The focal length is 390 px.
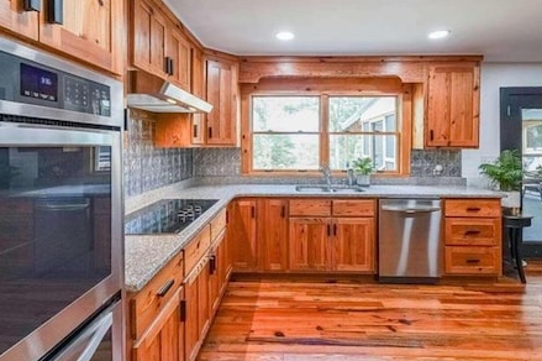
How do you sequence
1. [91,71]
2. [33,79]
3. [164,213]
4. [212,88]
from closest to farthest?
[33,79] → [91,71] → [164,213] → [212,88]

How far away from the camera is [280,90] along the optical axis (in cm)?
445

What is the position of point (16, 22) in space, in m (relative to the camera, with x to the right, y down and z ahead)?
(-0.52, -0.32, 0.78)

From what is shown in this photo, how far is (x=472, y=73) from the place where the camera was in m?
3.99

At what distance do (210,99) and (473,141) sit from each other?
2.73 metres

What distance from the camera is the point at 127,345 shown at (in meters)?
1.40

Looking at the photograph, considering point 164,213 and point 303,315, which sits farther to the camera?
point 303,315

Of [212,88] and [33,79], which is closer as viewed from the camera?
[33,79]

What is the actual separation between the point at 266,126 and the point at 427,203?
6.31ft

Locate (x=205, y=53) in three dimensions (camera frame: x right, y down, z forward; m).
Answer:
(-0.64, -1.24, 3.77)

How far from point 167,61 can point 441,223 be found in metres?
2.90

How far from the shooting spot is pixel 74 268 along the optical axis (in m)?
1.00

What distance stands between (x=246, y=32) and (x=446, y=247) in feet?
9.03

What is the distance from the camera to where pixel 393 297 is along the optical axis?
3581 millimetres

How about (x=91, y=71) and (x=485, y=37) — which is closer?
(x=91, y=71)

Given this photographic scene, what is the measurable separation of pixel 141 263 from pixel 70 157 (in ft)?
2.34

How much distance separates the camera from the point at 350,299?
3518 millimetres

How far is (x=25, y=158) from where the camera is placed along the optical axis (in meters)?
0.80

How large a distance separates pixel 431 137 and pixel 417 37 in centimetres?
112

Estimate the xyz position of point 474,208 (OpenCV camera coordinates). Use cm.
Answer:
(197, 26, 383)

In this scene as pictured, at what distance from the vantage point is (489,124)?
4.47 metres

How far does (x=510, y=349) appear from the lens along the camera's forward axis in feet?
8.78

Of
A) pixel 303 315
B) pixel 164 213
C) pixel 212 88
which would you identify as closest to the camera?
pixel 164 213
